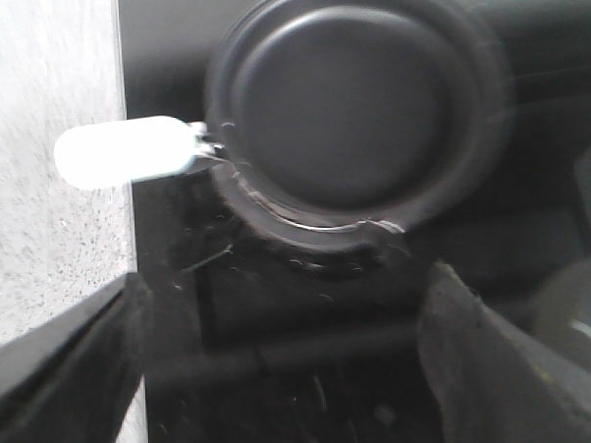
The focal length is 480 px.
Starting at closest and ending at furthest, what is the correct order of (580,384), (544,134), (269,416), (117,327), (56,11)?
1. (580,384)
2. (117,327)
3. (269,416)
4. (544,134)
5. (56,11)

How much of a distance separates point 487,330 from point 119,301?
0.228 ft

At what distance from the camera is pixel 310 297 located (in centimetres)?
33.5

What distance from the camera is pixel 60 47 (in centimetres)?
41.5

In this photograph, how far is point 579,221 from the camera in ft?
1.137

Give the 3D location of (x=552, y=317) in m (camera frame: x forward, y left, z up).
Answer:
(0.326, -0.172, -0.064)

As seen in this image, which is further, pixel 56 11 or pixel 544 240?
pixel 56 11

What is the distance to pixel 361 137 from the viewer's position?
0.989 feet

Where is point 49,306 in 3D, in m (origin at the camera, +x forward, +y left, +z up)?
(0.339, 0.170, -0.059)

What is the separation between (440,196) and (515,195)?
0.109 m

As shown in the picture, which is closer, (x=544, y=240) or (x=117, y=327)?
(x=117, y=327)

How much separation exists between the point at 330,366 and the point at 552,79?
28.4 centimetres

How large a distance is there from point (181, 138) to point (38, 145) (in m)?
0.182

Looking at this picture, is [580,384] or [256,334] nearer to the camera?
[580,384]

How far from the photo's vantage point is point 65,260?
350 millimetres

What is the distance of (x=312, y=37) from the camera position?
1.072 feet

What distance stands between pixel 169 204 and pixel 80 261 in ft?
0.241

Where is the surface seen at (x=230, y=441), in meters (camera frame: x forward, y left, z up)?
(0.306, 0.040, -0.136)

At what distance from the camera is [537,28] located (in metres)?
0.400

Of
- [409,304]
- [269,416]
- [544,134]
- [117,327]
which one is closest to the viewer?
[117,327]

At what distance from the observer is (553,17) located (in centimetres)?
40.4

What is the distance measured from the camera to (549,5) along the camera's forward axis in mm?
409

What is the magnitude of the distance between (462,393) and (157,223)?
295 millimetres
